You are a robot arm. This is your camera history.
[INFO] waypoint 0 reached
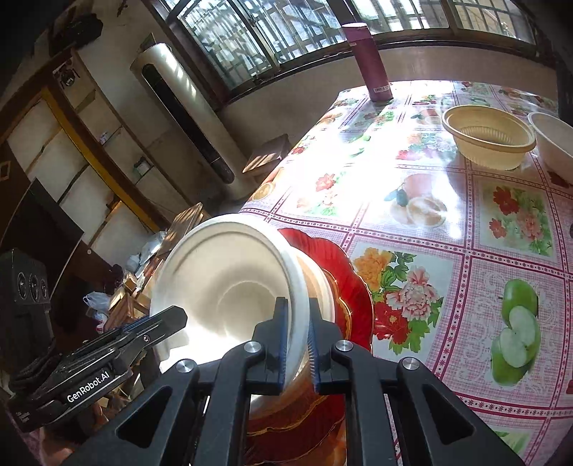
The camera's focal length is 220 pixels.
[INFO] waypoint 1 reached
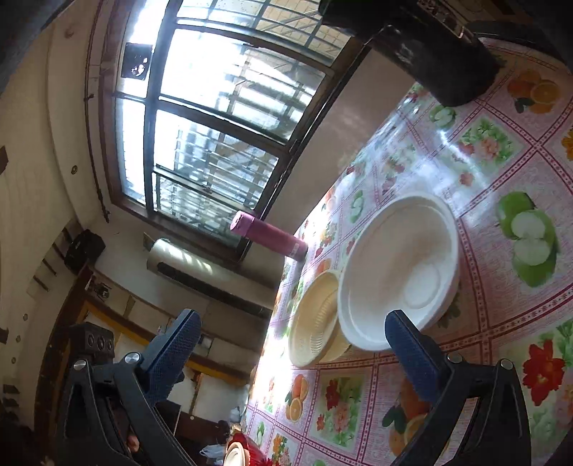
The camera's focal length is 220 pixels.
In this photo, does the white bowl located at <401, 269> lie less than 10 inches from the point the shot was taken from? yes
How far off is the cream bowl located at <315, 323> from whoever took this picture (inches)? 13
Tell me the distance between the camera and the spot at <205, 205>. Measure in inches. 74
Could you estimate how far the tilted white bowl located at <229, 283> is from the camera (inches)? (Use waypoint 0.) 7
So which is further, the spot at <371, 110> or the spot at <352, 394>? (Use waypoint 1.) spot at <371, 110>
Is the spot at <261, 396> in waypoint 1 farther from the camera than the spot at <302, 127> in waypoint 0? no
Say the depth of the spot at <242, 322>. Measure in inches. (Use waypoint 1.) 86
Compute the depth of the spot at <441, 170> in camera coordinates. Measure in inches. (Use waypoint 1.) 8
